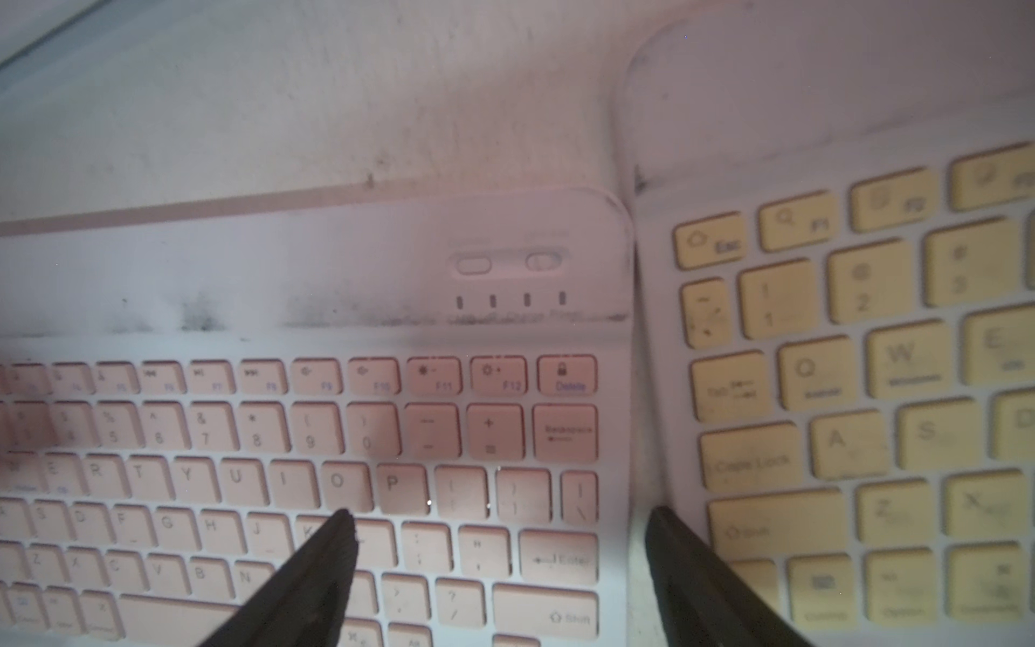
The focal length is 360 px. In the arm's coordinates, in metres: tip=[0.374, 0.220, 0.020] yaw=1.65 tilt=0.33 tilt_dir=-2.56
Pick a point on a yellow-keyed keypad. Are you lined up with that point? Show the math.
Yellow-keyed keypad: pixel (892, 200)
Spot straight below the gripper: (508, 505)
Error right in the image: about 0.080 m
Error up in the image: about 0.078 m
Image right, in the arm's axes = (cos(yaw), sin(yaw)) = (cos(1.65), sin(1.65)) = (-0.079, 0.997)
Image up, in the arm's axes = (-sin(yaw), cos(yaw)) = (-0.997, -0.079)
Move = error right * image right + error up * image up = 0.080 * (-0.079, 0.997) + 0.078 * (-0.997, -0.079) = (-0.084, 0.074) m
Goal = tip + move = (0.374, 0.220) + (-0.084, 0.074) = (0.290, 0.294) m
Length of the move = sqrt((-0.084)^2 + 0.074^2) = 0.112 m
Lined up (within 0.02 m)? 0.112 >= 0.02, so no
